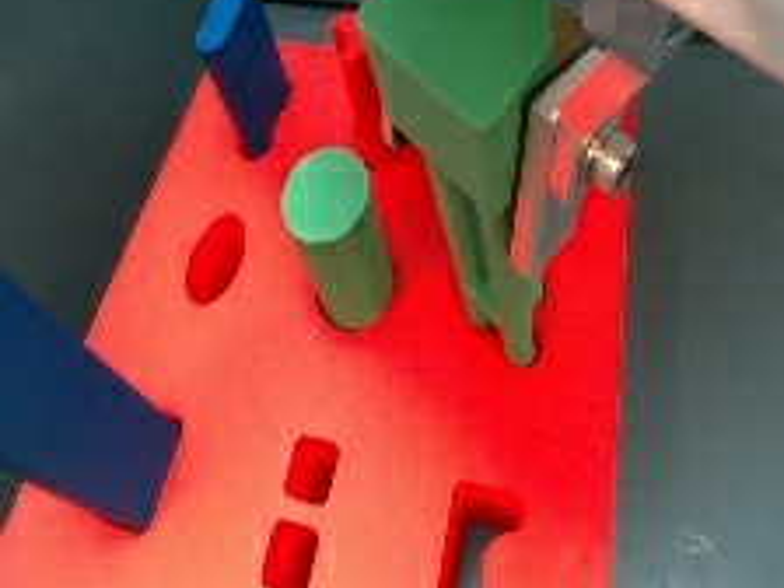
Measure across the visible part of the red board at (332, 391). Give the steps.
Actual size ≈ 22.6 cm
Edges: (105, 304), (612, 498)
Size in pixels = √((612 − 105)² + (498 − 304)²) = 543 px
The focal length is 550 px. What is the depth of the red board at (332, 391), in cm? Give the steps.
Depth = focal length × actual size / size in pixels = 550 × 22.6 / 543 = 22.9 cm
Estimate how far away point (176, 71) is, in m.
0.348
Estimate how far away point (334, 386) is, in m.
0.220
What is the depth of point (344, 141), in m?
0.268
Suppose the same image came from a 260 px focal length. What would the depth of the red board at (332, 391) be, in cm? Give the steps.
Depth = focal length × actual size / size in pixels = 260 × 22.6 / 543 = 10.8 cm
